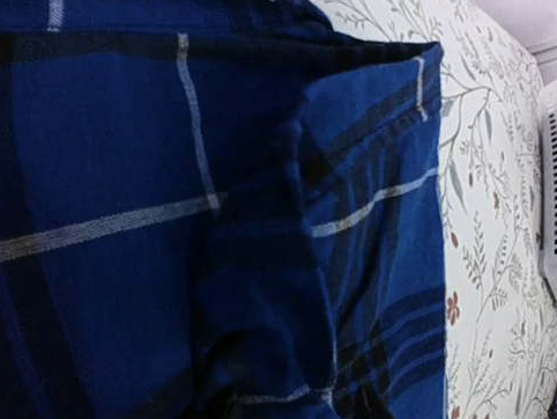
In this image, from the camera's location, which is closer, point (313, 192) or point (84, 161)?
point (84, 161)

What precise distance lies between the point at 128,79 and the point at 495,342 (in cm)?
25.5

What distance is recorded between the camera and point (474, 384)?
19.7 cm

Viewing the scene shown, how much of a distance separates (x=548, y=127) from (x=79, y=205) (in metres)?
0.481

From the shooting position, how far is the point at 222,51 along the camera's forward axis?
105 millimetres

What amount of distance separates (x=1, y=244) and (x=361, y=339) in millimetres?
102

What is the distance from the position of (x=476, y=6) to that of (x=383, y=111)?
307mm

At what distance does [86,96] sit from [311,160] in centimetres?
5.9

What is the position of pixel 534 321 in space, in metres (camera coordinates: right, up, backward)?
(0.229, -0.102, -0.293)

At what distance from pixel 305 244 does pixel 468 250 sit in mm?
154

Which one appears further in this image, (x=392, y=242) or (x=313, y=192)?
(x=392, y=242)

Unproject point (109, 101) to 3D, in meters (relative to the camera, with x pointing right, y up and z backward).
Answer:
(-0.039, 0.024, -0.082)

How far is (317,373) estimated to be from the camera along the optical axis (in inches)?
3.77

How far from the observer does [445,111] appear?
21.2 centimetres

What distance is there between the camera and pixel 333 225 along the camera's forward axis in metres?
0.107

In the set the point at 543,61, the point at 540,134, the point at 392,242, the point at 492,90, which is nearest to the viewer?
the point at 392,242

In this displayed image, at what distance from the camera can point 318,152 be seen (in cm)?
10.5

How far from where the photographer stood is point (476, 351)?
20.3 centimetres

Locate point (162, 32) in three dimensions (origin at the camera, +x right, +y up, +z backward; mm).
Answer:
(-31, 46, -93)

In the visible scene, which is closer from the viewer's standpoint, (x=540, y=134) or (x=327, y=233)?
(x=327, y=233)

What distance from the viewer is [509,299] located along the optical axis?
9.77 inches

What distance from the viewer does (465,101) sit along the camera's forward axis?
23.9 cm

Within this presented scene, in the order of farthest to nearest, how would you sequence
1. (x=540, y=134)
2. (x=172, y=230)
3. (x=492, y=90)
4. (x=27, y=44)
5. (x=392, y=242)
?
(x=540, y=134) → (x=492, y=90) → (x=392, y=242) → (x=172, y=230) → (x=27, y=44)
